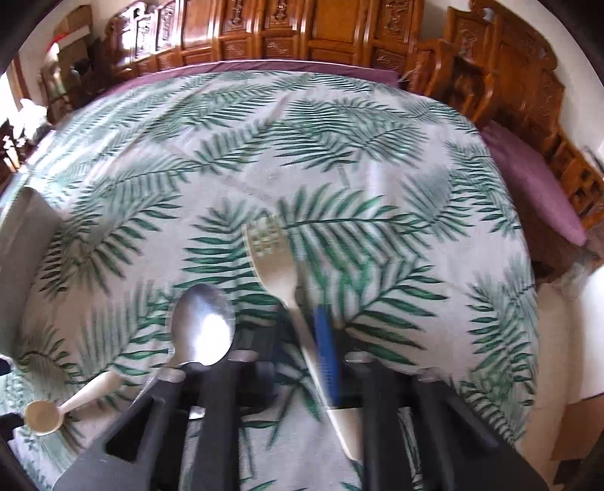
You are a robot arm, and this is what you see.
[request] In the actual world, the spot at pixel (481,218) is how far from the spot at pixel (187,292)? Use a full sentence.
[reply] The segment joining the spot at pixel (481,218) and the spot at pixel (187,292) has a length of 253 millimeters.
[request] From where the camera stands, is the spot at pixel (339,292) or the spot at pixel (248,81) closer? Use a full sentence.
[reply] When the spot at pixel (339,292) and the spot at pixel (248,81) are compared by distance to the camera, the closer is the spot at pixel (339,292).
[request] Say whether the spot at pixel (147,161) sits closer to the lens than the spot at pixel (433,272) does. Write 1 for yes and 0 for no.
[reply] 0
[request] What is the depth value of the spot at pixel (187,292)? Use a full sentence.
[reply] The spot at pixel (187,292) has a depth from the camera of 120 millimeters.
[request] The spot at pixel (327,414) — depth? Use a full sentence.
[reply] The scene depth at the spot at pixel (327,414) is 103 millimeters.
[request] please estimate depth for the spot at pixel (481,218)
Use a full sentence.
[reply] The camera sees the spot at pixel (481,218) at a depth of 174 millimeters.
